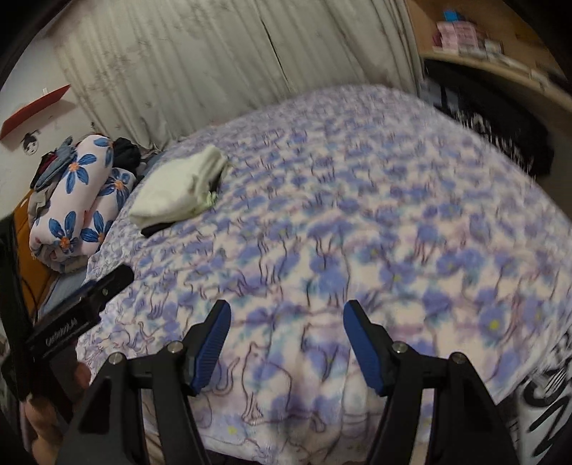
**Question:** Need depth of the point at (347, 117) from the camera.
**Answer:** 0.681 m.

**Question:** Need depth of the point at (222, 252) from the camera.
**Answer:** 0.416 m.

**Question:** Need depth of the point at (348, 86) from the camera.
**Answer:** 1.002 m.

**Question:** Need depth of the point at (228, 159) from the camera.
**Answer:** 0.722 m.

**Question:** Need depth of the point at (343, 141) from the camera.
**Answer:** 0.571 m.

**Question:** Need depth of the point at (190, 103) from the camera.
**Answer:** 1.188 m.

